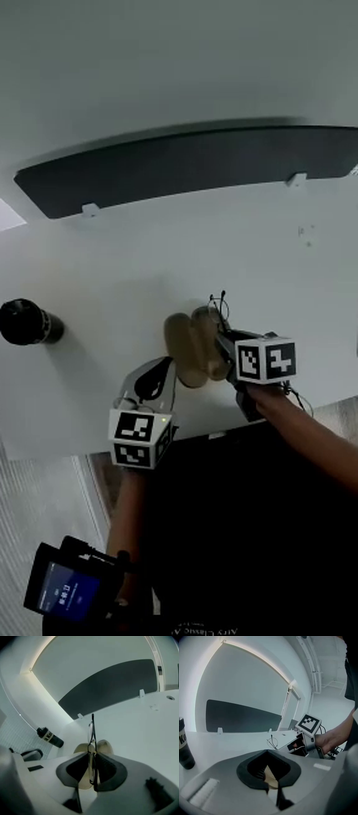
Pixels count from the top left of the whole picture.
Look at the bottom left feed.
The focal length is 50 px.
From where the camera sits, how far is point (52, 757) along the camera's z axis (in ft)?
1.184

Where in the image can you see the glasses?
[93,733]

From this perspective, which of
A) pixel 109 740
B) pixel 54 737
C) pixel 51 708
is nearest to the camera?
pixel 109 740

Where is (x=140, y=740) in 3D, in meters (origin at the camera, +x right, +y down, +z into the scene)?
(0.177, 0.053, 0.134)

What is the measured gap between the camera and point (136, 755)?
0.115m

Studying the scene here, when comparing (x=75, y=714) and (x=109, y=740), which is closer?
(x=109, y=740)

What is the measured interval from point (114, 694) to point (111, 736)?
0.937 feet

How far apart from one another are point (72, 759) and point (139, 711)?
0.339m

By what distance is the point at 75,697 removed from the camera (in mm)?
372

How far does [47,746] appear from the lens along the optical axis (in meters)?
0.490

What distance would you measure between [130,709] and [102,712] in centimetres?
18.5

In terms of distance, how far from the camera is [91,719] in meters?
0.403

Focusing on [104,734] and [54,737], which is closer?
[104,734]

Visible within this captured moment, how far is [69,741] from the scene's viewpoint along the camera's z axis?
37.2 cm

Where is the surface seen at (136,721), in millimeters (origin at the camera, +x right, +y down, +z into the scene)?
(210, -19, 186)

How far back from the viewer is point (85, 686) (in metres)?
0.303

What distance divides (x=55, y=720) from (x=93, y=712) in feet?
1.621

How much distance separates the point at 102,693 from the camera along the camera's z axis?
321 millimetres
